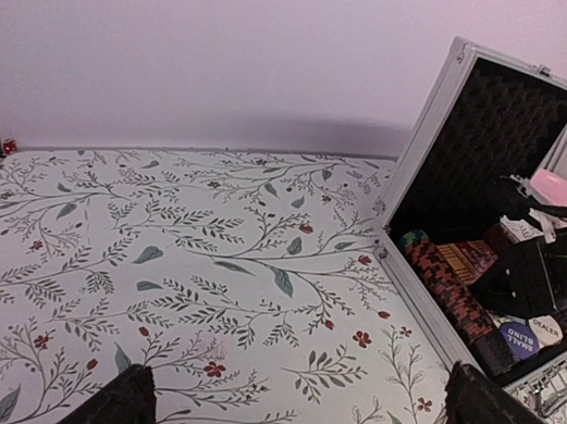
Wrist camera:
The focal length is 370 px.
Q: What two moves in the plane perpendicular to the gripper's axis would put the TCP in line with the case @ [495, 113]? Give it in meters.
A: The alignment correction needed for the case @ [495, 113] in the gripper frame is 0.190 meters right and 0.026 meters up.
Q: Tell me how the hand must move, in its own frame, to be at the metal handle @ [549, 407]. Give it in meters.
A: Go 0.227 meters right, 0.191 meters down and 0.084 meters forward.
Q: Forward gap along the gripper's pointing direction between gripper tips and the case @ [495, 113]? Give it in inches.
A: The case @ [495, 113] is 10.5 inches ahead.
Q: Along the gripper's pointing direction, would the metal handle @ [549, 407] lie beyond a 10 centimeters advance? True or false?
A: false
